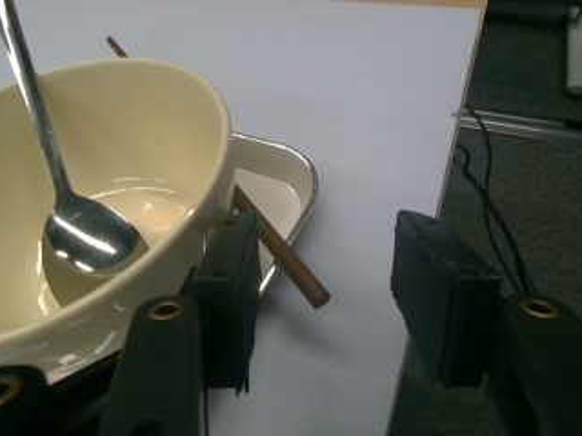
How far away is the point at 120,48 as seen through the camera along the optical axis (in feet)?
1.011

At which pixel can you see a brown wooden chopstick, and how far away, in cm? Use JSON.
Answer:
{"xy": [290, 267], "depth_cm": 13.9}

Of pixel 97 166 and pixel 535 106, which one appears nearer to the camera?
pixel 97 166

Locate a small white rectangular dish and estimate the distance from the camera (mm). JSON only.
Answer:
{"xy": [290, 182], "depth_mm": 193}

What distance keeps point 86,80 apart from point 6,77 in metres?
0.199

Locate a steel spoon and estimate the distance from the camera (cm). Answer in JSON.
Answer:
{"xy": [79, 233], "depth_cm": 13.7}

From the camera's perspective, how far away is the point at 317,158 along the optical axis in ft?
0.688

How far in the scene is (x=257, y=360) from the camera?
0.147 metres

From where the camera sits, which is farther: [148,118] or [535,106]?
[535,106]

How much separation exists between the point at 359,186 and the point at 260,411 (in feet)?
0.361

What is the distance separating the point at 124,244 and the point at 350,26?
24.0cm

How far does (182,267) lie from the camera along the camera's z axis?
0.094m

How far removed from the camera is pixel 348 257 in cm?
17.0

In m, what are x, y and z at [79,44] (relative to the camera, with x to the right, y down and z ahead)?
(-0.173, -0.142, 0.321)

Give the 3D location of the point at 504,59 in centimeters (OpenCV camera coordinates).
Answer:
(73.3, -54.6, 134.5)

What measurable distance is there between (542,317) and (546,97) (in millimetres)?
1418

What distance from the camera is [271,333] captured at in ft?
0.503

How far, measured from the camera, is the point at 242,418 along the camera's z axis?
0.444 ft

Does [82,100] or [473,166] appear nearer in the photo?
[82,100]

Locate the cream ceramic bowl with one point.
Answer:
(82, 188)

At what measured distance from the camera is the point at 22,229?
0.168 metres
